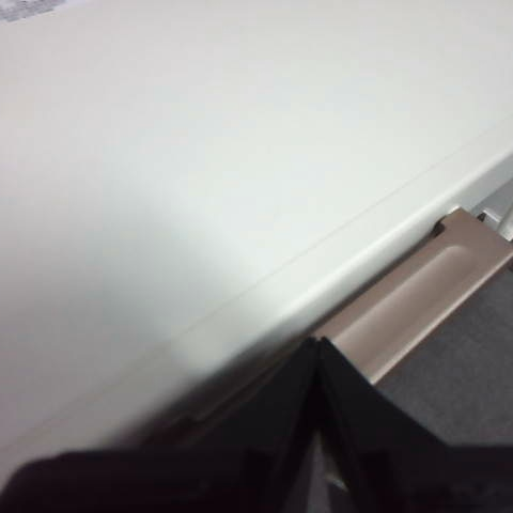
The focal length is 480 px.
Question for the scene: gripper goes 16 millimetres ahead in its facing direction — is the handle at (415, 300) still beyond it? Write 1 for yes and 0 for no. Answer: 1
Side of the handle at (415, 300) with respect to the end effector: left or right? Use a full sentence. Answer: The handle at (415, 300) is positioned to the gripper's right.
